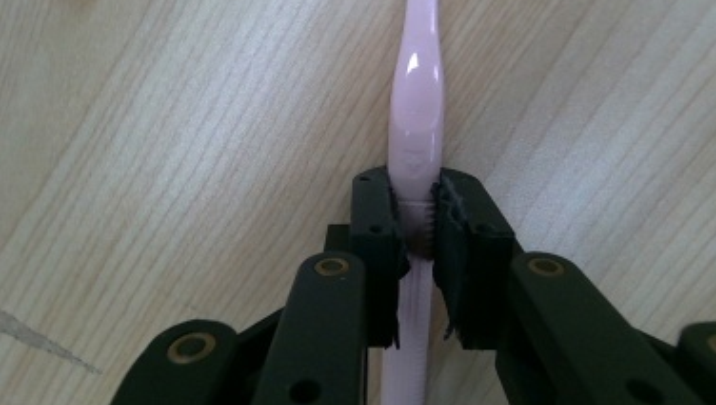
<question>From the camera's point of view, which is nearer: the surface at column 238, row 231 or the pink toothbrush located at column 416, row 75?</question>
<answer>The pink toothbrush located at column 416, row 75</answer>
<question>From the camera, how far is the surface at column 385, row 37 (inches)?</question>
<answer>3.7 in</answer>
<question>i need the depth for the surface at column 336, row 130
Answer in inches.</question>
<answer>4.0 in</answer>
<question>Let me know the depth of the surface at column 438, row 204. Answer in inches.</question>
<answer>3.4 in</answer>
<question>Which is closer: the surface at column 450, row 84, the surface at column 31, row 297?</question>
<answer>The surface at column 450, row 84</answer>
